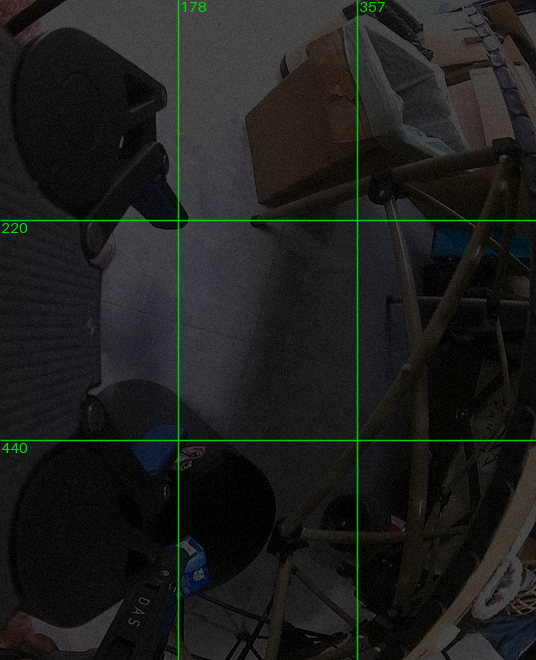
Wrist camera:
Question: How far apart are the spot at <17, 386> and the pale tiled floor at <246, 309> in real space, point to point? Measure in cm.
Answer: 53.0

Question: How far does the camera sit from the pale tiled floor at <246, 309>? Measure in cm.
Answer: 56.7

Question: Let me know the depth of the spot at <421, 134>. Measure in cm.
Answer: 26.3

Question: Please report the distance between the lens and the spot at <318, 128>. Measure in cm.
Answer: 36.7

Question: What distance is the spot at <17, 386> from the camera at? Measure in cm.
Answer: 3.8

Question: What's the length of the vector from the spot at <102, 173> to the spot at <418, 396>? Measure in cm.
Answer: 23.2

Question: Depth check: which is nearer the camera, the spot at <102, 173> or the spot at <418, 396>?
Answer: spot at <102, 173>

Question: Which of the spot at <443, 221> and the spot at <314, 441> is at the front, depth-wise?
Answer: spot at <314, 441>

